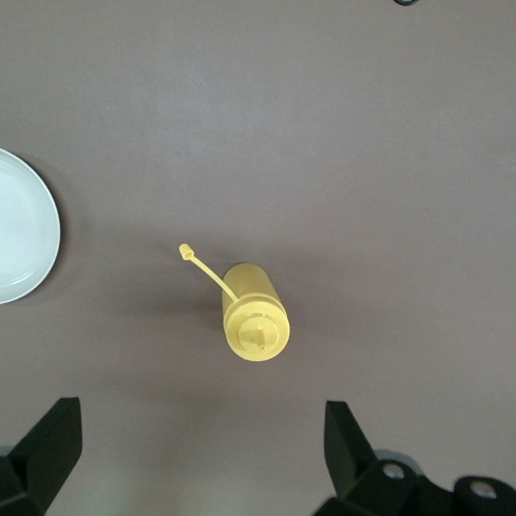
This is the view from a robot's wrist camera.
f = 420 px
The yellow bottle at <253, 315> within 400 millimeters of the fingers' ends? Yes.
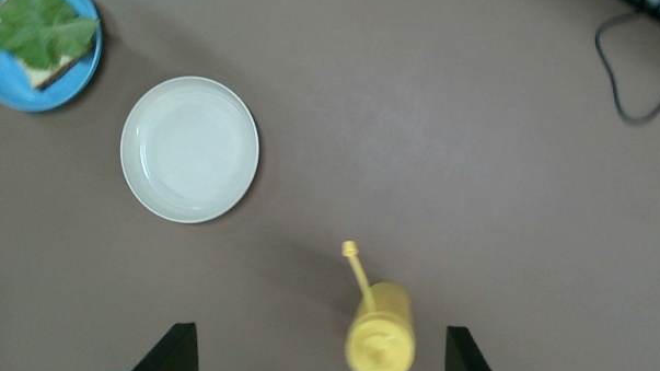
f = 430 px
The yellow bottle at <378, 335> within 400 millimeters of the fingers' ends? Yes.
